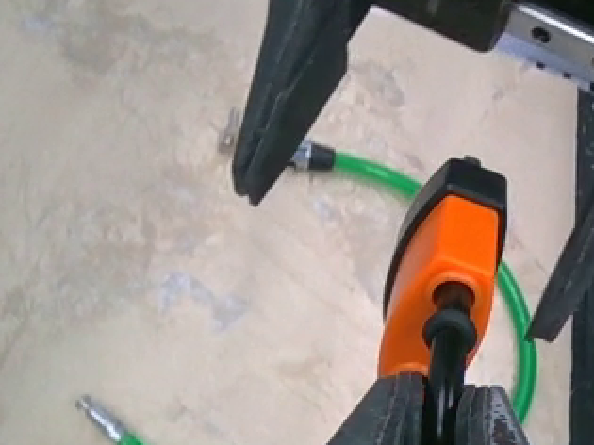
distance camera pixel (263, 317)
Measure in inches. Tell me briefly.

The range from the camera to pixel (263, 317) is 21.9 in.

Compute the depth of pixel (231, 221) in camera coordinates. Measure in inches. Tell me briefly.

Pixel (231, 221) sits 23.6 in from the camera.

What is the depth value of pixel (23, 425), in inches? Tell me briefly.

The camera is separated from pixel (23, 425) by 19.4 in.

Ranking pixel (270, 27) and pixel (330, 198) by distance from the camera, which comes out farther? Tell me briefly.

Of the two, pixel (270, 27) and pixel (330, 198), the farther is pixel (330, 198).

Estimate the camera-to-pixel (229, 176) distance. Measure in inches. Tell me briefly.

Pixel (229, 176) appears at a camera distance of 24.5 in.

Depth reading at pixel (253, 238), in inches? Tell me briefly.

From the lens, pixel (253, 238) is about 23.3 in away.

